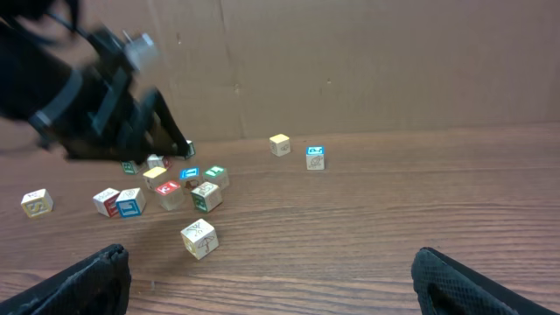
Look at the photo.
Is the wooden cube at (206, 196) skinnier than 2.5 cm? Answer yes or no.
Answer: no
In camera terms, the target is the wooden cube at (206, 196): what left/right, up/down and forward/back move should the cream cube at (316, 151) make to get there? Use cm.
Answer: left 16.6 cm, down 6.5 cm, back 7.3 cm
